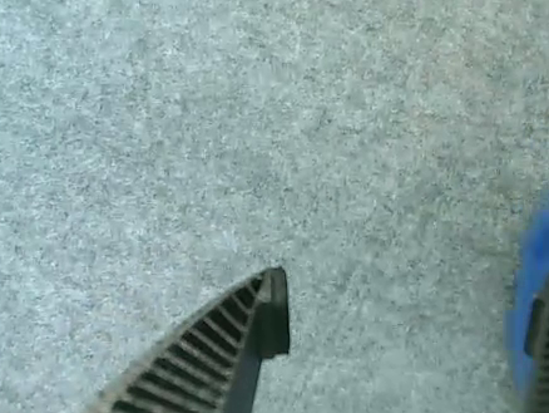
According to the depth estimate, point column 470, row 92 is 12.2 in from the camera.
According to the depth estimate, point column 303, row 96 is 12.4 in from the camera.
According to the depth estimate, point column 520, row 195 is 11.8 in from the camera.
